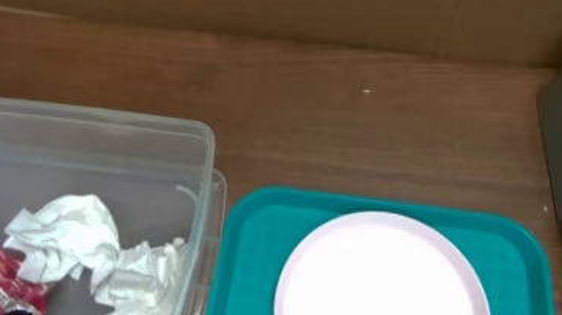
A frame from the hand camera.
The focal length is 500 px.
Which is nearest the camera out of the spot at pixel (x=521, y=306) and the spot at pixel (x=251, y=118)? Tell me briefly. The spot at pixel (x=521, y=306) is nearer the lens.
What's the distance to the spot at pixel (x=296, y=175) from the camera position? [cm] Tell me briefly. It's roughly 52.0 centimeters from the lens.
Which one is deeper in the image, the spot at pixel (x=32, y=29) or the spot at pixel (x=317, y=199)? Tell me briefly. The spot at pixel (x=32, y=29), I'd say.
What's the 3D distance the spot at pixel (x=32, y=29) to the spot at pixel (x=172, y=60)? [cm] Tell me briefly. Looks like 18.6 centimeters.
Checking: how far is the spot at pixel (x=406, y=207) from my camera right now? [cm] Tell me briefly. Around 48.5 centimeters.
